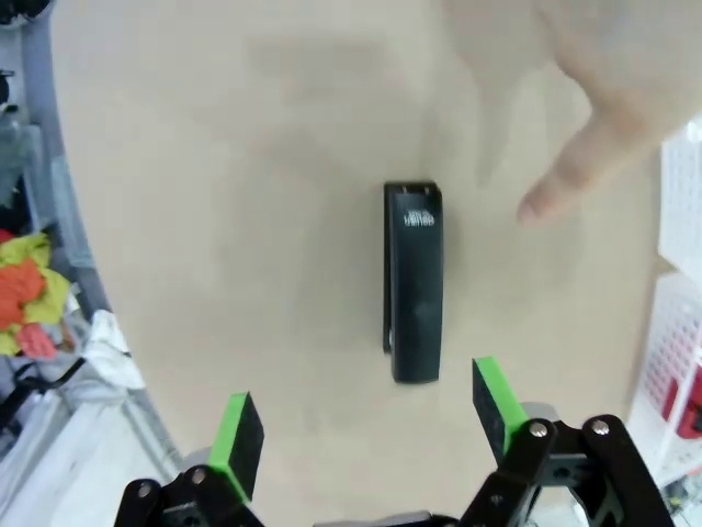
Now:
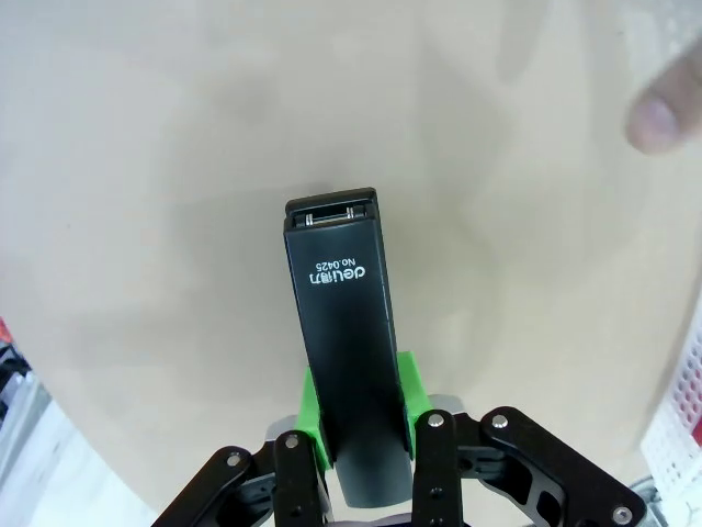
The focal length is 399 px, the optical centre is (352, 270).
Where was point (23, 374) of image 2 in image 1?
[42, 393]
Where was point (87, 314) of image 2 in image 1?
[195, 301]
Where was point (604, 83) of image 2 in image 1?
[561, 148]
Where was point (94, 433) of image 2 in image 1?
[171, 407]
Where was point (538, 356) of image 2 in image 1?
[524, 343]
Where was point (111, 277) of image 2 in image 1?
[223, 272]
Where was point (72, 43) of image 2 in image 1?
[213, 105]
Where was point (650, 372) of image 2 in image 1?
[621, 365]
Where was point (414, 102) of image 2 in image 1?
[437, 165]
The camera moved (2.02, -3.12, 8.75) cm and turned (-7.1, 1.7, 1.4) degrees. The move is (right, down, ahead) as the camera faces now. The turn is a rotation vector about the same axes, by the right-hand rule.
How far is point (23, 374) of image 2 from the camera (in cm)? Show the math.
Same point in image 1: (42, 393)
Lens distortion: too large to triangulate
Estimated depth ≈ 131.7 cm
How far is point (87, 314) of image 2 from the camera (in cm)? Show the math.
Same point in image 1: (195, 301)
Lens distortion: too large to triangulate
Estimated depth ≈ 17.5 cm
